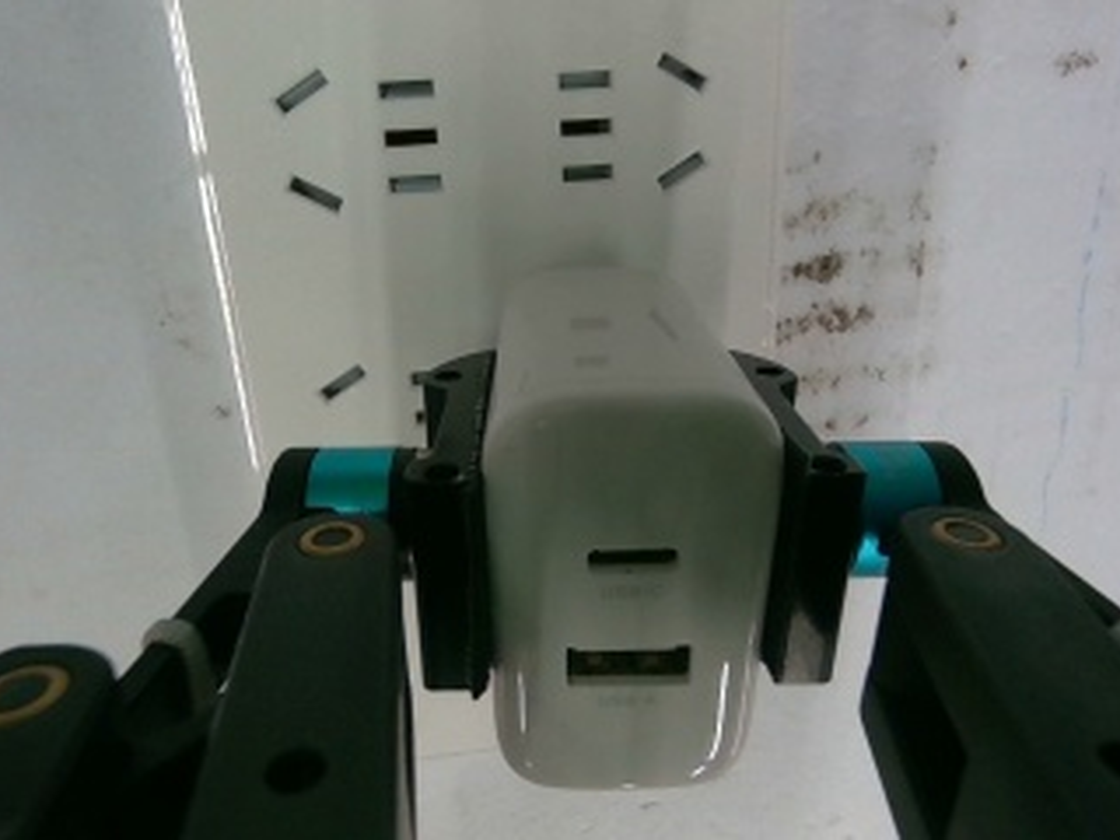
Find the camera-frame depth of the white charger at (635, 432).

3.0 inches

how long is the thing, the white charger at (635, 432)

2.7 inches

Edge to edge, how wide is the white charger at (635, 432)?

1.2 inches

